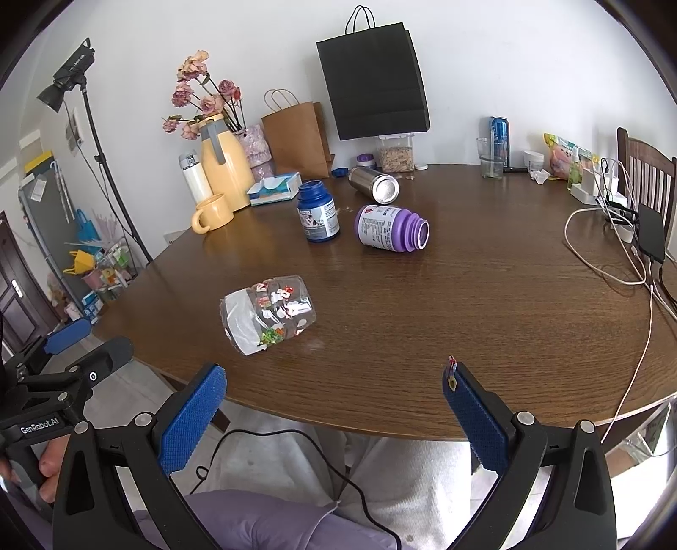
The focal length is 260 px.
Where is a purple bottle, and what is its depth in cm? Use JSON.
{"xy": [389, 228], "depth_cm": 33.9}
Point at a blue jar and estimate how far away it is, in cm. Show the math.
Position in the image: (316, 207)
Endpoints: (299, 215), (335, 207)
Size in pixels = √((335 - 299)² + (215 - 207)²) = 37 px
Real size ≈ 6.1 cm
Distance from the camera = focal length × real size / size in pixels = 260 × 6.1 / 37 = 42.9 cm
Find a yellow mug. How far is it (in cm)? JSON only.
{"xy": [212, 213], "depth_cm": 61.9}
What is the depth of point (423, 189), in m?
0.56
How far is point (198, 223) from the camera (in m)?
0.59
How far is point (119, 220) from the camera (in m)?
1.35
